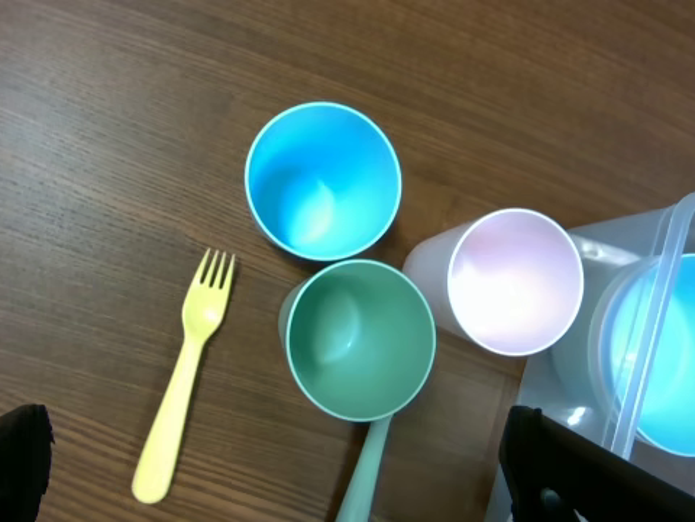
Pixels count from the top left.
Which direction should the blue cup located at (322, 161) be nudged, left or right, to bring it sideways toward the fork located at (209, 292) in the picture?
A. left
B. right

A.

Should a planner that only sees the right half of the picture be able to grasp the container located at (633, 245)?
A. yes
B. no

A.

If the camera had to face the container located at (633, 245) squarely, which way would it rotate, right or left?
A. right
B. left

A.

